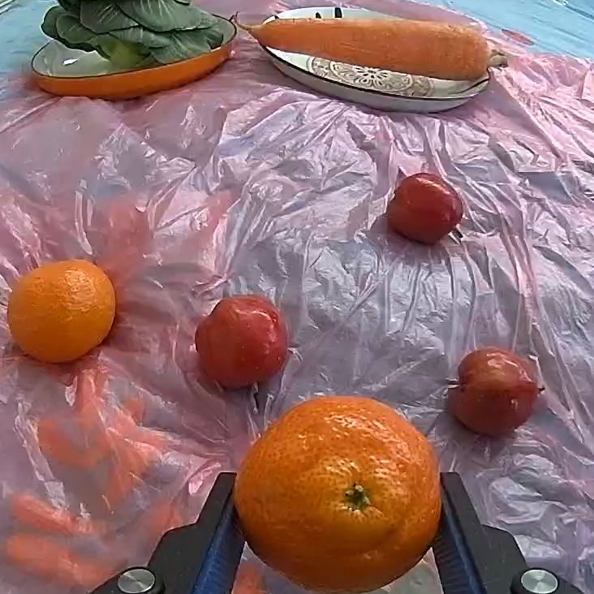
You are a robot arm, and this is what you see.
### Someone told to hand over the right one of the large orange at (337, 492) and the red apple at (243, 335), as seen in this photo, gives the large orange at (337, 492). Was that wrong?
no

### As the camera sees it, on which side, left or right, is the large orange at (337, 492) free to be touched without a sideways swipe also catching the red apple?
right

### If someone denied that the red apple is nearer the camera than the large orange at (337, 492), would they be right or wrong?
right

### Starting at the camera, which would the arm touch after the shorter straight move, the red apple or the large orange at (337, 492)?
the large orange

